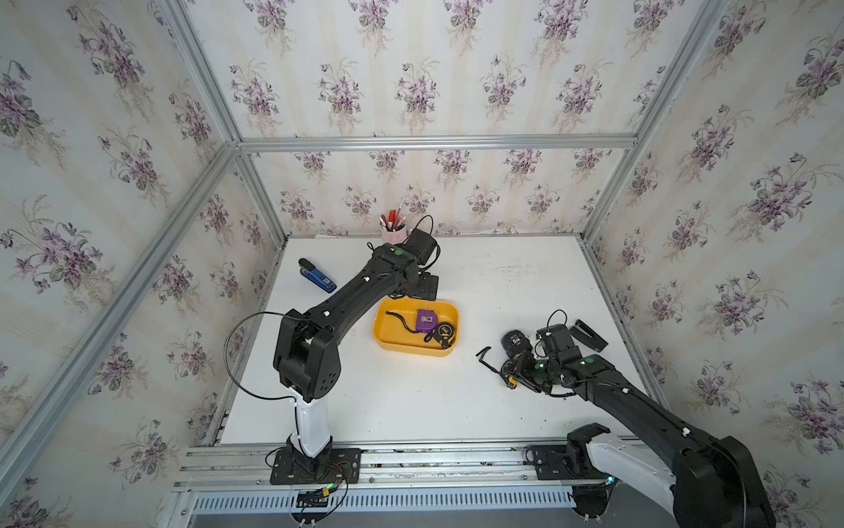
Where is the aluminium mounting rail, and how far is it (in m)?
(463, 479), 0.739 m
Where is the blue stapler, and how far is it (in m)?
(310, 272), 1.077 m
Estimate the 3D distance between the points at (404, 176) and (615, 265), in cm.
79.5
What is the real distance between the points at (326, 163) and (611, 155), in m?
0.914
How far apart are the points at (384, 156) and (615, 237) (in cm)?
83.6
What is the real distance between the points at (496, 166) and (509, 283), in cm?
39.0
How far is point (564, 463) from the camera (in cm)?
74.6
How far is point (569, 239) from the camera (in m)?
1.254
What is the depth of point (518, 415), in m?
0.822
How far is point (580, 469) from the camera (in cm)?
67.3
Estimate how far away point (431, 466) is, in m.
0.762
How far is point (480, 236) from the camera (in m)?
1.260
